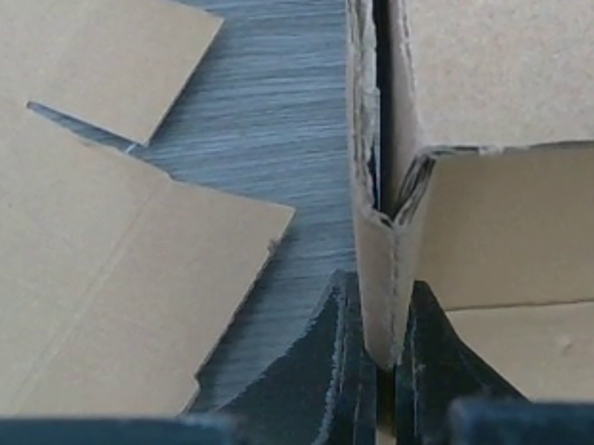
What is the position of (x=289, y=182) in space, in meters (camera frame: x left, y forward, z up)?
(0.002, 0.269, 0.014)

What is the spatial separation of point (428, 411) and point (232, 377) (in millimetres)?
168

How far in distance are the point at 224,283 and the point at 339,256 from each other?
3.9cm

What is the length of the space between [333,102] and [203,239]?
0.070 m

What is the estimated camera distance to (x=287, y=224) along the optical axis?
260 millimetres

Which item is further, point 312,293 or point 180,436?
point 312,293

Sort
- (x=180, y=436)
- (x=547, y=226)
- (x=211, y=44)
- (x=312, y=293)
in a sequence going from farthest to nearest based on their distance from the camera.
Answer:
1. (x=211, y=44)
2. (x=312, y=293)
3. (x=547, y=226)
4. (x=180, y=436)

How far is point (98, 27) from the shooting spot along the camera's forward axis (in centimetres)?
29.6

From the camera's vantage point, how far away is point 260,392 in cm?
9.1

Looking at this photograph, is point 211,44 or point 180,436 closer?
point 180,436

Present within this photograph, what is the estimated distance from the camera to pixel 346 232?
259 millimetres

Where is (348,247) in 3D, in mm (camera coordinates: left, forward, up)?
(-18, 257, -8)

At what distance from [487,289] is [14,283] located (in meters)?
0.155

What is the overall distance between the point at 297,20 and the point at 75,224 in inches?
4.48

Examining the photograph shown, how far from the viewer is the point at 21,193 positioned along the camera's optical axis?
10.84 inches

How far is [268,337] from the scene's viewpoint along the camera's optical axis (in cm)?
24.7

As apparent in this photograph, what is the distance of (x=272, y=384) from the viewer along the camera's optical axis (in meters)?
0.093

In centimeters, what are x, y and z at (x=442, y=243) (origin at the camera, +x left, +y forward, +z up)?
(-4.0, 20.5, -0.6)

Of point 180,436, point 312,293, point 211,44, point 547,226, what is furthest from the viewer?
point 211,44

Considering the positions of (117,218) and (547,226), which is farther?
(117,218)

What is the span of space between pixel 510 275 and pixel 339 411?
5.84 inches

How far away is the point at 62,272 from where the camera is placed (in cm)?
26.2

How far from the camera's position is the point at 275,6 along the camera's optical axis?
0.987 ft
